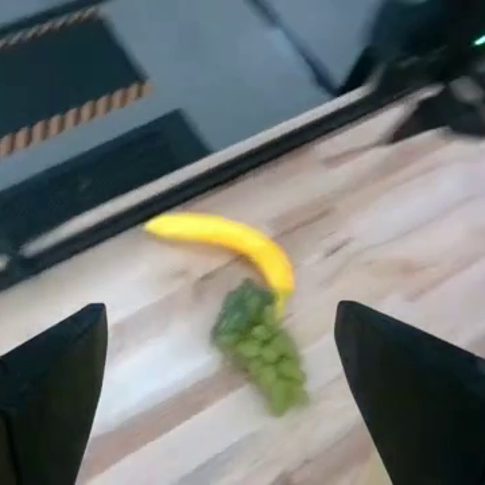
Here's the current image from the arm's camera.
Query: Where do I need to move, side to side and up and down, to be pointing at the grapes seen at (260,345)? A rough figure will do. Spell it out.
Result: Right seven centimetres / down twenty centimetres
Query: Distance of the grapes seen at (260,345) from the lens? A rough figure will do. Spell it out.
Result: Forty-six centimetres
Query: Is the banana seen at (227,243) sitting left or right of the fingertips?
Result: Right
